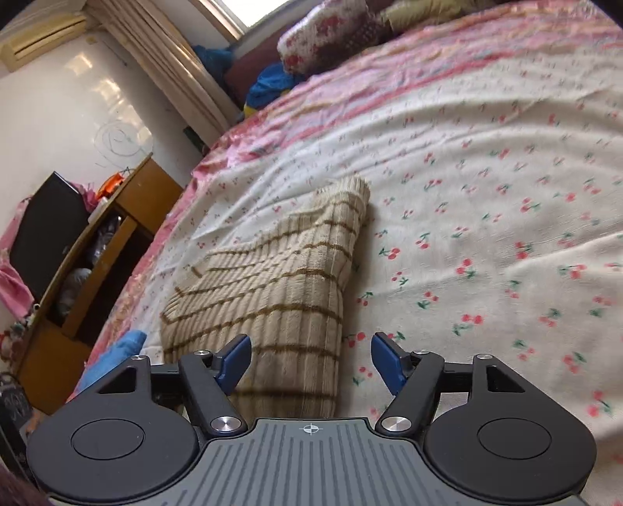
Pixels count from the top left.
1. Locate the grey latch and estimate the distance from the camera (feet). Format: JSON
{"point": null, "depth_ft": null}
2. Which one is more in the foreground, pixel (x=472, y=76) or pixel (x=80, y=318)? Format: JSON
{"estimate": "pixel (x=472, y=76)"}
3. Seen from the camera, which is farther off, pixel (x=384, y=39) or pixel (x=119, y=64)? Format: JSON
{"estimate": "pixel (x=119, y=64)"}
